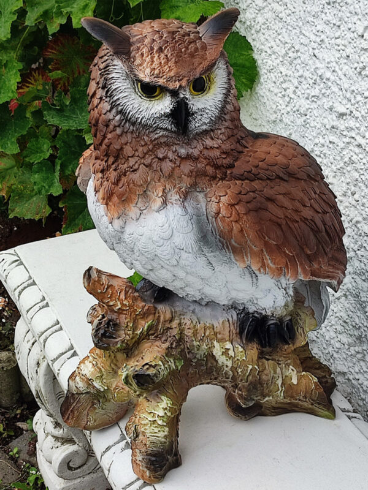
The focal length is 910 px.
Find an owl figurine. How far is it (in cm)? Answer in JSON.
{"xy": [205, 180], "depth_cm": 91.6}
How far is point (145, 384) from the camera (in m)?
0.993
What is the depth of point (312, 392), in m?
1.095
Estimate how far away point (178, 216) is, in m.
0.909
